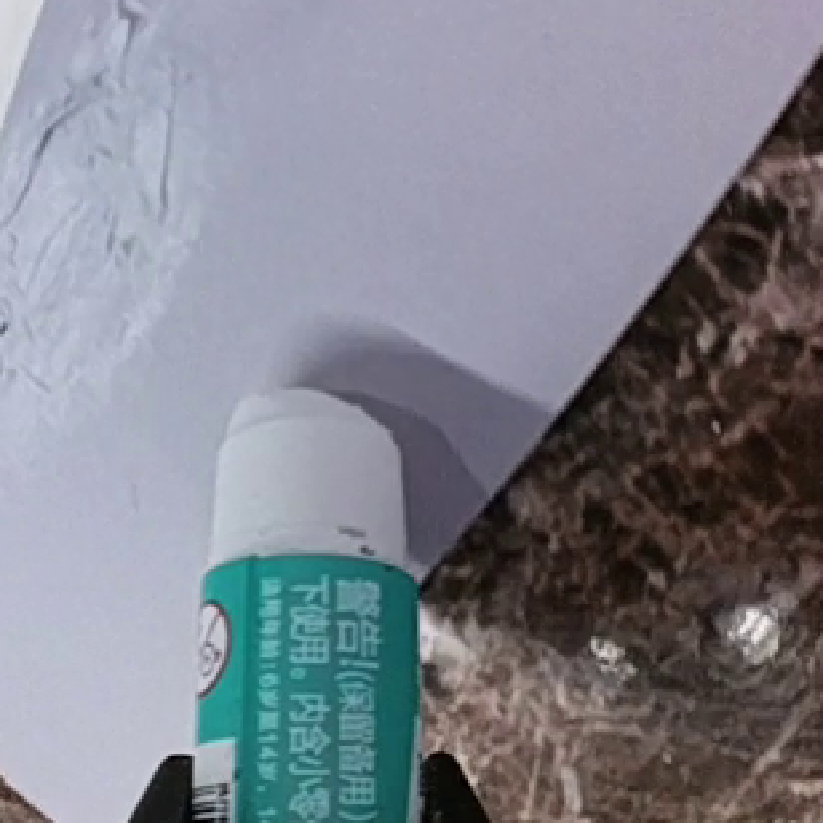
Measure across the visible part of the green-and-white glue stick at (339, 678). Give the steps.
Actual size ~ 2.1 cm
Opposite edges: (199, 678), (418, 678)
Size in the image = 418 - 199 = 219 px
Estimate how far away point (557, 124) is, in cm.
9.5
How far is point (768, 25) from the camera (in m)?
0.08
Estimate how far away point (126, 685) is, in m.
0.14
